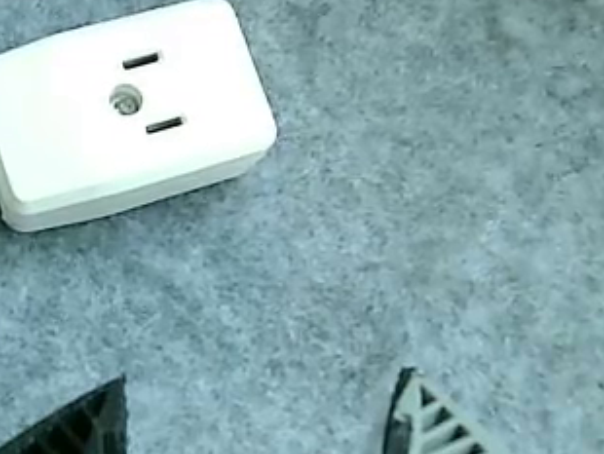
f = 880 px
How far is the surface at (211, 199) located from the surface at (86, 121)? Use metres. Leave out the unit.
0.033
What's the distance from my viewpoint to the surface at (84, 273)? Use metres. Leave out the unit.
0.159
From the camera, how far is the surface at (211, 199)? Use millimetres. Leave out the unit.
171
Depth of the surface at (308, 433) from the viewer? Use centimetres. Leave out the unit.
16.5
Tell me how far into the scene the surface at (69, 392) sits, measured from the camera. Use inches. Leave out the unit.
6.0
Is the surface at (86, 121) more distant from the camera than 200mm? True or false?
false
